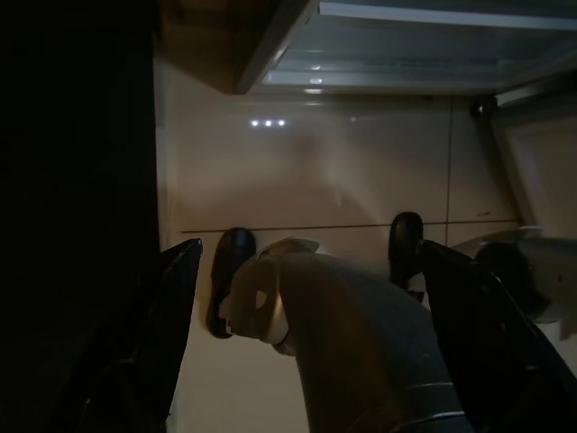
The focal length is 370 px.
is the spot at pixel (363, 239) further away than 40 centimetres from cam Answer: Yes
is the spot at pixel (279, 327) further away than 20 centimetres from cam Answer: Yes
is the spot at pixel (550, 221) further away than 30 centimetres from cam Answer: Yes
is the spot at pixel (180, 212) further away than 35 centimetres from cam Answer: Yes
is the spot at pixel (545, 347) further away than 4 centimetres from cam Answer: Yes
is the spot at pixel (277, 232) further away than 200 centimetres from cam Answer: No
